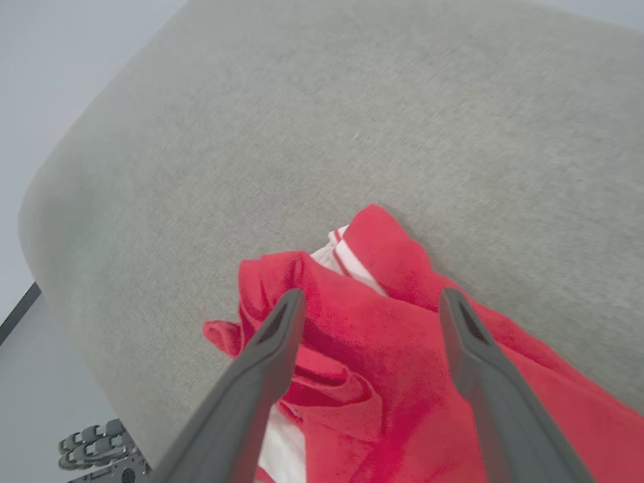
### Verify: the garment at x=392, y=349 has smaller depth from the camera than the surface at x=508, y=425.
no

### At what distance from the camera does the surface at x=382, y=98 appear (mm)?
It's roughly 268 millimeters from the lens.

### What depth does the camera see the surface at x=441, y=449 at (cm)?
Close to 13.2 centimeters.

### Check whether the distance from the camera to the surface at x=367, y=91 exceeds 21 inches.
no

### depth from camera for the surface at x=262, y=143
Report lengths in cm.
Depth: 30.0 centimeters.

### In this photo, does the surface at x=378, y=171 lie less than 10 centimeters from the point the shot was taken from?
no

